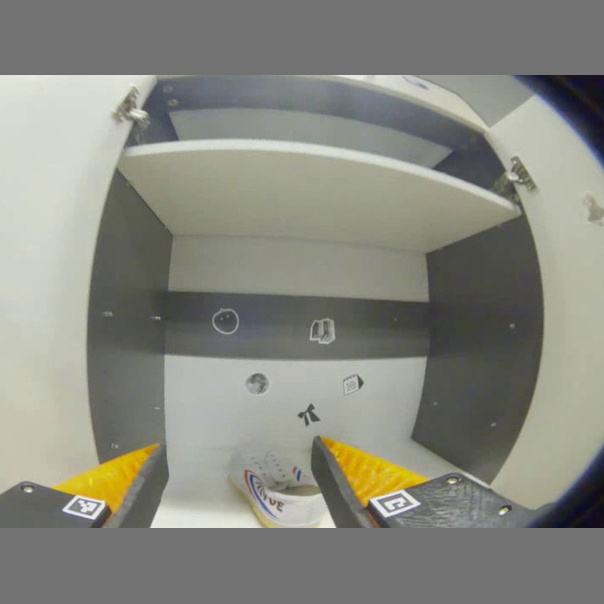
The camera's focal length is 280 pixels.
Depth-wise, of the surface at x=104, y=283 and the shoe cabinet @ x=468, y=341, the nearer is the surface at x=104, y=283.
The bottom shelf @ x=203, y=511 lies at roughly 24.1 centimeters from the camera.
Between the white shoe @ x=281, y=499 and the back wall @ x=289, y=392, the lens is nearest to the white shoe.
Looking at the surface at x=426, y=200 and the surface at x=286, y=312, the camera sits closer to the surface at x=426, y=200.
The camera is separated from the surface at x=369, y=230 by 43.7 centimeters.
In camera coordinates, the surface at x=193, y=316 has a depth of 45.0 centimeters.
